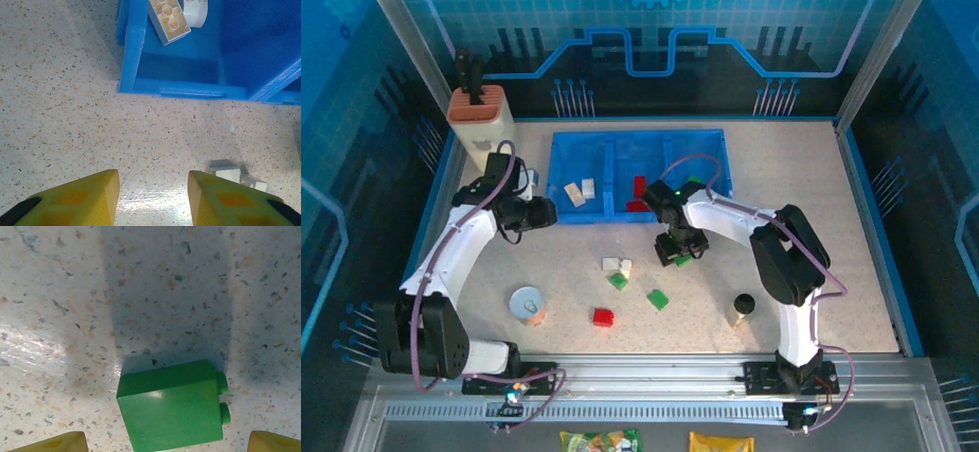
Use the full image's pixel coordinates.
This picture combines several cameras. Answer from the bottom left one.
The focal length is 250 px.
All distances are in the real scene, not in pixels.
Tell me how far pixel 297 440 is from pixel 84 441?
2.87 inches

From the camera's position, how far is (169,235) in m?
0.086

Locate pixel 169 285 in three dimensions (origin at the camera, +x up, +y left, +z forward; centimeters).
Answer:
(2.0, -0.7, 9.3)

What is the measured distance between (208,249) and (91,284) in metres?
0.044

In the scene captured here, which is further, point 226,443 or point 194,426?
point 226,443

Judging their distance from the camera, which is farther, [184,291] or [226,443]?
[226,443]

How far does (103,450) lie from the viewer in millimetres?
122

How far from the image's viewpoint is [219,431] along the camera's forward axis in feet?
0.325

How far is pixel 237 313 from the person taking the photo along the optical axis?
9.7cm

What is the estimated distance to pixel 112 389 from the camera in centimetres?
10.9

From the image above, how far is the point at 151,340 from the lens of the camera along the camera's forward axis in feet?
0.330

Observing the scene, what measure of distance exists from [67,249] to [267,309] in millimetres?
77

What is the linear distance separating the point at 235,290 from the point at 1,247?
0.275 ft

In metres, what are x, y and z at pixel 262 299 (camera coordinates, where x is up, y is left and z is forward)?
(0.015, -0.043, 0.095)

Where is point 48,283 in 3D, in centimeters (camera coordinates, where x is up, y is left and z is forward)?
(2.0, 3.7, 9.2)

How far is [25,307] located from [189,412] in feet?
0.242

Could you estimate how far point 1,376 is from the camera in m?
0.106

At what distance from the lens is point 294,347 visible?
102mm

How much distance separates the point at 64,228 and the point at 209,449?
11.6cm

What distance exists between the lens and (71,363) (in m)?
0.104
